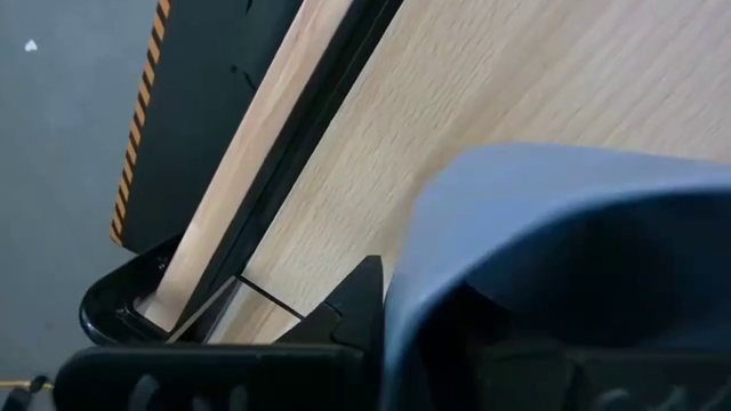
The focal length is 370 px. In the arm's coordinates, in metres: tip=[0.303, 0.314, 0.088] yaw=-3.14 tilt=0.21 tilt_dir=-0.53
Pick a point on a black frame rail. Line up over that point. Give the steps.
Black frame rail: pixel (286, 171)
Where the gripper would land: (413, 229)
Offset right in the picture ≈ -0.058 m
Offset up in the picture ≈ 0.022 m
Picture right, in the arm's axes = (cos(yaw), sin(yaw)) = (cos(-3.14), sin(-3.14)) = (-1.000, -0.002)
Picture up, in the arm's axes = (-sin(yaw), cos(yaw)) = (0.002, -1.000)
Move = offset right * picture right + offset up * picture up = -0.058 * (-1.000, -0.002) + 0.022 * (0.002, -1.000) = (0.058, -0.022) m
Goal = tip + move = (0.303, 0.314) + (0.058, -0.022) = (0.361, 0.292) m
Distance to move = sqrt(0.058^2 + (-0.022)^2) = 0.062 m
Lined up before moving (within 0.02 m)? 0.062 >= 0.02, so no
